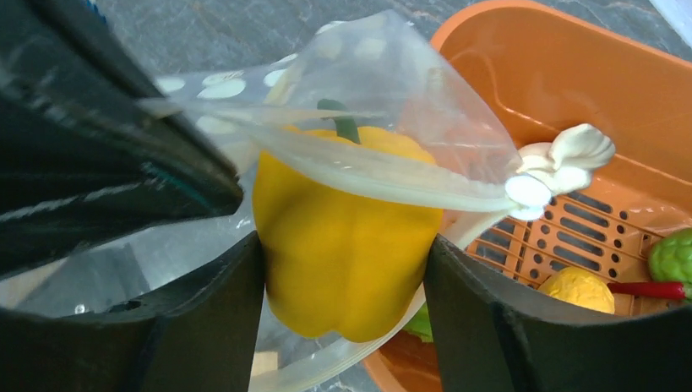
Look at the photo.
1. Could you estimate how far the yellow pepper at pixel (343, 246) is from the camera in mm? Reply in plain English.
From where the picture was taken, the yellow pepper at pixel (343, 246) is about 111 mm away.
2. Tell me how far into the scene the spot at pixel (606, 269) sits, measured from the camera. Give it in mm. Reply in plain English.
The depth of the spot at pixel (606, 269) is 361 mm.
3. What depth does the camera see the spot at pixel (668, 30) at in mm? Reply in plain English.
From the viewpoint of this photo, the spot at pixel (668, 30) is 471 mm away.
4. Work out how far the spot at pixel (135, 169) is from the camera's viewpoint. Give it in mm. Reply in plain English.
From where the picture was taken, the spot at pixel (135, 169) is about 89 mm away.
